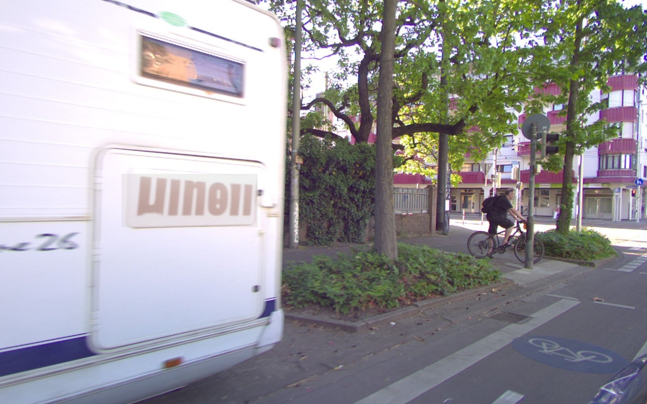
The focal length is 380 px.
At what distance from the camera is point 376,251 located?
20.2 ft

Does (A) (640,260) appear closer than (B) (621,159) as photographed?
Yes

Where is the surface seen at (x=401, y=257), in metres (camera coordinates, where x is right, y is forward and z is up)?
(1.29, 6.27, -0.88)

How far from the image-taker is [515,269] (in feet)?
27.2

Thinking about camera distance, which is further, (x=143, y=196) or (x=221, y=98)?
(x=221, y=98)

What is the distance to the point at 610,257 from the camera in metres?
10.4

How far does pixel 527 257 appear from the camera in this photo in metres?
9.36

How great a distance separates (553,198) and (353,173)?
38844 millimetres

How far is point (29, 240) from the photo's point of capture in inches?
70.8

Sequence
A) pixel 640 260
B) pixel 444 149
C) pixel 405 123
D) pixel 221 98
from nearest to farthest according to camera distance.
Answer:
pixel 221 98 → pixel 640 260 → pixel 405 123 → pixel 444 149

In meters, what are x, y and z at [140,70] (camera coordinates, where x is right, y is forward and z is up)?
(-1.05, 2.12, 0.73)

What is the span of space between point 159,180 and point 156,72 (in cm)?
60

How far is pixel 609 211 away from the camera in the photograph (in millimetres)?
38682

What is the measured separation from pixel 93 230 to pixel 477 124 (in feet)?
46.3

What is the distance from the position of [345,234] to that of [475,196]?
133 ft

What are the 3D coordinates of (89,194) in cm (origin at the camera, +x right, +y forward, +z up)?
(-125, 197, 4)

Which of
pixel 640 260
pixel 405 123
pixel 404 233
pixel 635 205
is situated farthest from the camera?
pixel 635 205

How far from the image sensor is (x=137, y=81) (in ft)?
6.92

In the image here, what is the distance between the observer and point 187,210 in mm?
2370

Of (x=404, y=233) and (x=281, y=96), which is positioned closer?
(x=281, y=96)

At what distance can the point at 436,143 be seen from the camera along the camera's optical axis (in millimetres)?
20373

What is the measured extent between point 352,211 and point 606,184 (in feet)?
116

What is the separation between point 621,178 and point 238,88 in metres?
41.6
